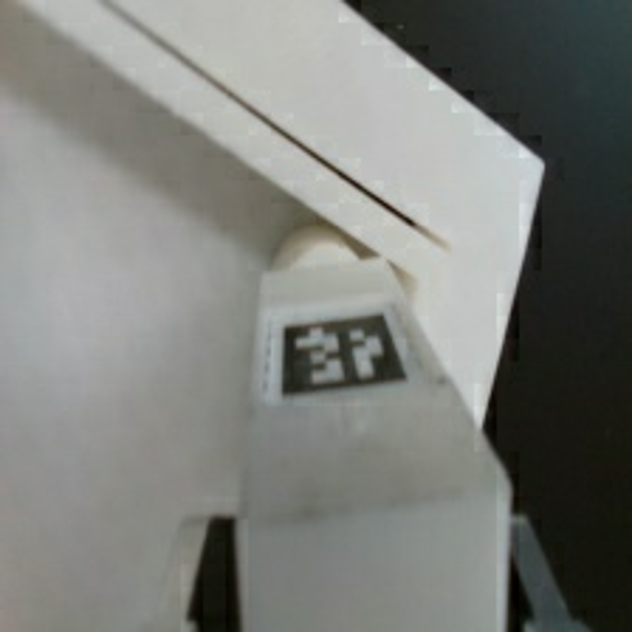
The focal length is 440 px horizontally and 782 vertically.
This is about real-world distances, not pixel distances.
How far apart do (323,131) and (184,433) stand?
0.239ft

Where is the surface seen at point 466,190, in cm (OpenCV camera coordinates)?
(3.8, -1.8, 11.7)

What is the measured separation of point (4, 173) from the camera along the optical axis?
126 millimetres

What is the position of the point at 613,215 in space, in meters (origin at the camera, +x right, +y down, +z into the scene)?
(0.102, -0.019, 0.155)

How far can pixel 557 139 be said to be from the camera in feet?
0.49

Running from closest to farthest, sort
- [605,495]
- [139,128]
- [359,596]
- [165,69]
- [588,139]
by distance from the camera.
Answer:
[359,596] → [165,69] → [139,128] → [588,139] → [605,495]

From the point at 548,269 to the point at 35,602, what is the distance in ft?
0.60

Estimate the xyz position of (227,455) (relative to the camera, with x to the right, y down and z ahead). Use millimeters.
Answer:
(-31, 27, 146)

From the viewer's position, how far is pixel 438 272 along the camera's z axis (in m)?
0.12

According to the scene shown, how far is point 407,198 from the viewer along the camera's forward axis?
11.5 centimetres

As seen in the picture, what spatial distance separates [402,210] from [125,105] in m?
0.08

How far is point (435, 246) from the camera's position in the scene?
0.12 metres

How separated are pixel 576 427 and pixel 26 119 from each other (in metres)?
0.19

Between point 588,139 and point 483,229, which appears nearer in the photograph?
point 483,229

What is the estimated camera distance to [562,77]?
0.478 ft

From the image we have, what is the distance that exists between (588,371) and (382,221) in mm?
97

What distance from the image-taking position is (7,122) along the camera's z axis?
0.12 metres

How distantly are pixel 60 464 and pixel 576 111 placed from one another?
0.18 m

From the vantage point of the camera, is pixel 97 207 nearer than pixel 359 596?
No

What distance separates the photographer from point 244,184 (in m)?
0.14

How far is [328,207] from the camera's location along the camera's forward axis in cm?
11.3

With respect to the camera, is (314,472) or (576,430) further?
(576,430)

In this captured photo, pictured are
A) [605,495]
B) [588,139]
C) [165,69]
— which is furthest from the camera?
[605,495]
